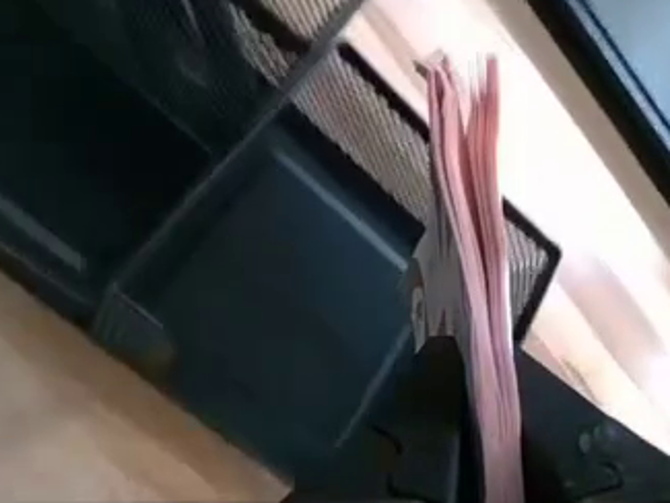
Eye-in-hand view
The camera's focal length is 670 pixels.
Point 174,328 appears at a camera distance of 212 millimetres.
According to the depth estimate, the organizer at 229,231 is 227 millimetres from the camera.
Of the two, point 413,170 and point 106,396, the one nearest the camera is point 106,396.
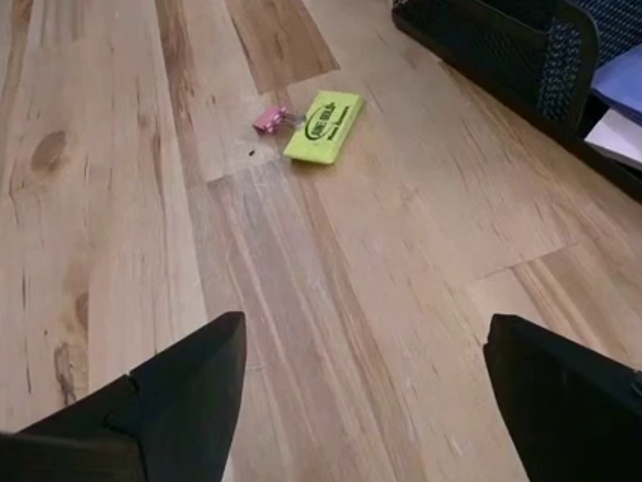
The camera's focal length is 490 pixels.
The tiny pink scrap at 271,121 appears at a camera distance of 228 millimetres.
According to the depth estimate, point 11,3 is 362 millimetres from the camera.
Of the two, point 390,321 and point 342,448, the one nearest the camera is point 342,448.
